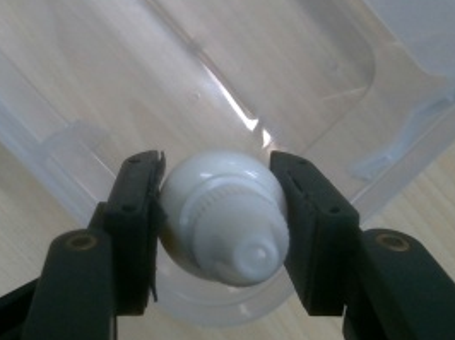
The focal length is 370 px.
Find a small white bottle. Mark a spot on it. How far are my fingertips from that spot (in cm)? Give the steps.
Where the fingertips would meet: at (208, 177), depth ≈ 11.2 cm
Small white bottle: at (223, 234), depth ≈ 7.1 cm
Ahead = object depth - fingertip depth = 7.1 - 11.2 = -4.1 cm
Right of the fingertips ≈ 0.0 cm
Down from the fingertips ≈ 0.9 cm
Total distance = √(ahead² + right² + down²) = √((-4.1)² + 0.0² + 0.9²) = 4.2 cm
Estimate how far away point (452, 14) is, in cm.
23.7
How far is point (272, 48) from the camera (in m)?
0.232
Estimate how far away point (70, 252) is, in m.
0.067
